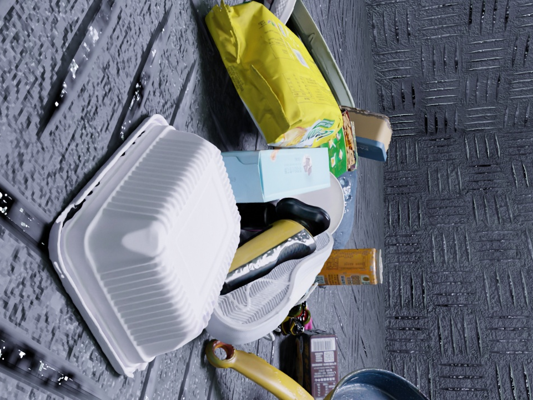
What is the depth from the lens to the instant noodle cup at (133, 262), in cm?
38.2
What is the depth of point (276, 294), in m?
0.526
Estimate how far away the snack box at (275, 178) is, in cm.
55.7
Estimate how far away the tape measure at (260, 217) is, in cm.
58.2
